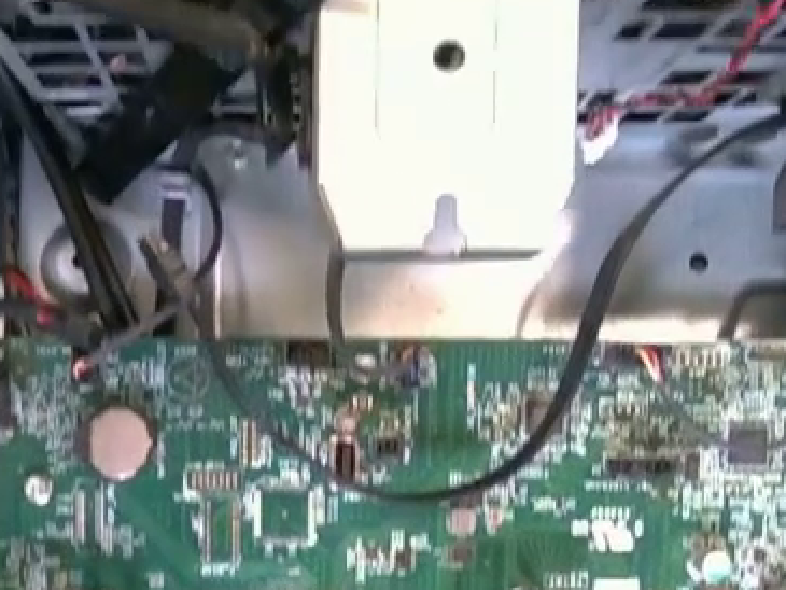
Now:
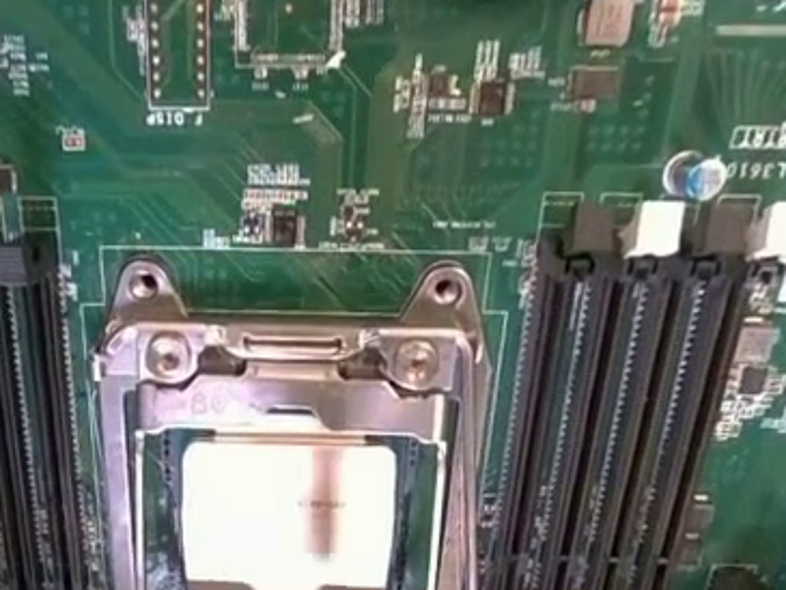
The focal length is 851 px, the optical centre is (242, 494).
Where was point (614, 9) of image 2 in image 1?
[465, 516]
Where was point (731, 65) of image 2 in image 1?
[535, 544]
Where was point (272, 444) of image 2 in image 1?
out of view
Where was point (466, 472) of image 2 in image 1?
out of view
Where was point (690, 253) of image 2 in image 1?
out of view
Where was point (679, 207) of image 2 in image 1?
out of view
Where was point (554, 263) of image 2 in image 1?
out of view
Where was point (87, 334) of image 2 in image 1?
out of view
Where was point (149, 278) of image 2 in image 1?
out of view
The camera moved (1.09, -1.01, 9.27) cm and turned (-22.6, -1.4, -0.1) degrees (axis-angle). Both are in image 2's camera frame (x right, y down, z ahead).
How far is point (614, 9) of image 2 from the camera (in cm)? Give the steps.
In image 1: (465, 516)
Lens distortion: small
Corrected for the turn = (465, 516) rotated by (22.6, 1.4, 0.1) degrees = (505, 165)
Disparity in y = 165 - 9 = 156 px
Pixels from centre = 165 - 494 = -329 px
Depth = (focal length × move down - pixels from centre × move ahead) / disparity = (851 × (-1.01) - (-329) × 9.27) / 156 = (-859.51 - (-3049.83)) / 156 = 2190.32 / 156 = 14.0 cm
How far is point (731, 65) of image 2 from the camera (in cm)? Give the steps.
In image 1: (535, 544)
Lens distortion: small
Corrected for the turn = (535, 544) rotated by (22.6, 1.4, 0.1) degrees = (577, 196)
Disparity in x = 577 - 731 = -154 px
Pixels from centre = 577 - 242 = 335 px
Depth = (focal length × move right - pixels from centre × move ahead) / disparity = (851 × 1.09 - 335 × 9.27) / (-154) = (927.59 - 3105.45) / (-154) = -2177.86 / (-154) = 14.1 cm
